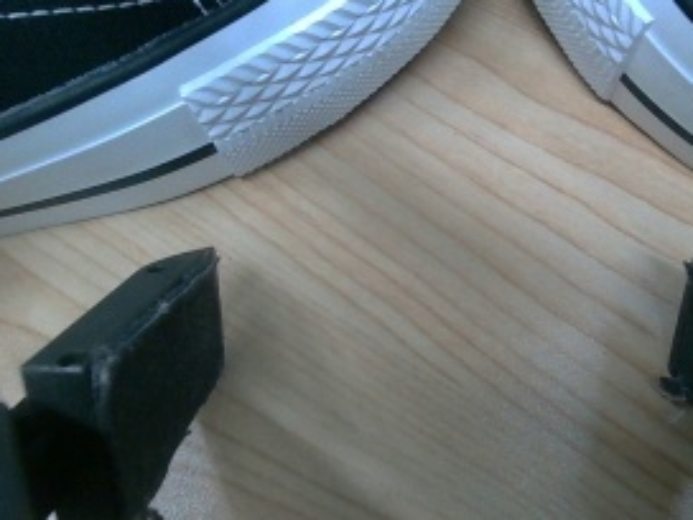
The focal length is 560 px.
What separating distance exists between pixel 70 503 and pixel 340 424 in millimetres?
45

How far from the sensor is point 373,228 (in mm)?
115

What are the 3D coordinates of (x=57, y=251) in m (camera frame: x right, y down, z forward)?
(-0.059, -0.002, 0.118)

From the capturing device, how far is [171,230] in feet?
0.39

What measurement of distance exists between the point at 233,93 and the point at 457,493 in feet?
0.26

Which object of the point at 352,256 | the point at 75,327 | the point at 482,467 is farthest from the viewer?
the point at 352,256

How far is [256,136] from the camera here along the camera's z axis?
0.11m

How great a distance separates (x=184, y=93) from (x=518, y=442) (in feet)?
0.27

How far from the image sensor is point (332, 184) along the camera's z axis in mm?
121

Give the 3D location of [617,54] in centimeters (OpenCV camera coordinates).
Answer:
(5.5, -4.2, 10.8)

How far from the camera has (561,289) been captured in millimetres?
106

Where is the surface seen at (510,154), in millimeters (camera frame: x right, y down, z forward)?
(37, -24, 121)

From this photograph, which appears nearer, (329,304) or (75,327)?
(75,327)

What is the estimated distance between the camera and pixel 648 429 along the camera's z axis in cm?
9.3

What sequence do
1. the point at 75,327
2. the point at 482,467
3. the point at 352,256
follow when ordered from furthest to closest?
the point at 352,256 > the point at 482,467 > the point at 75,327

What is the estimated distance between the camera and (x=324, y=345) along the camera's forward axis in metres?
0.10

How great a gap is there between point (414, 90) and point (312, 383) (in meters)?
0.07

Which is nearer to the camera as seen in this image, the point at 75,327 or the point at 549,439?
the point at 75,327

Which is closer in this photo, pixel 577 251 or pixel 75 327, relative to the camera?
pixel 75 327

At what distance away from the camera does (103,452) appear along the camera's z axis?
63mm

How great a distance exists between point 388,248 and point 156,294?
0.167 feet

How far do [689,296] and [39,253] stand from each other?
0.12 meters

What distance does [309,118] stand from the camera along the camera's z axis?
11.4 centimetres
